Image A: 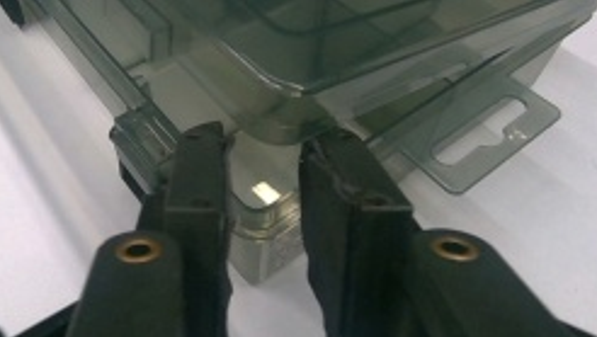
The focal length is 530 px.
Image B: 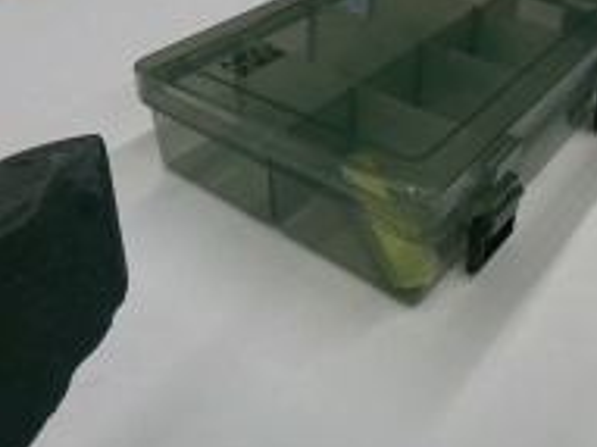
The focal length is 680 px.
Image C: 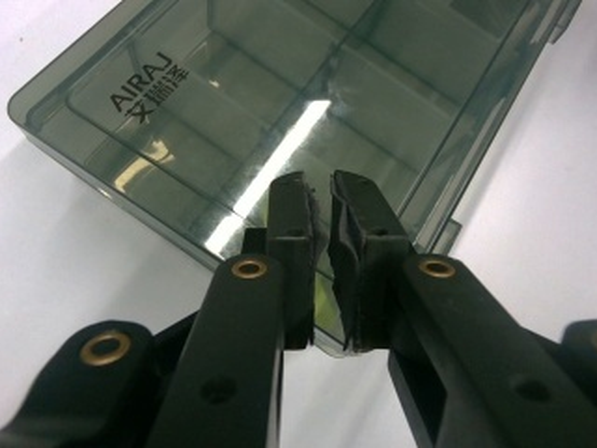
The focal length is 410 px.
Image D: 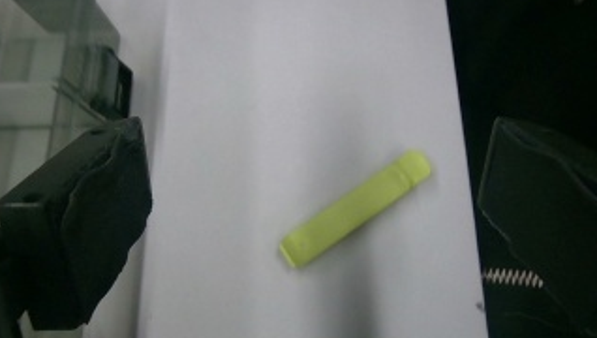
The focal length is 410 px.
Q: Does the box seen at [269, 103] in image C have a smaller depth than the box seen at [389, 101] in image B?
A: Yes
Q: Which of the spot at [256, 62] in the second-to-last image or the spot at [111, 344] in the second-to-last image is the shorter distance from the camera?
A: spot at [111, 344] in the second-to-last image
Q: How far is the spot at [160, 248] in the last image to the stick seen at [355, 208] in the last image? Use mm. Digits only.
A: 83
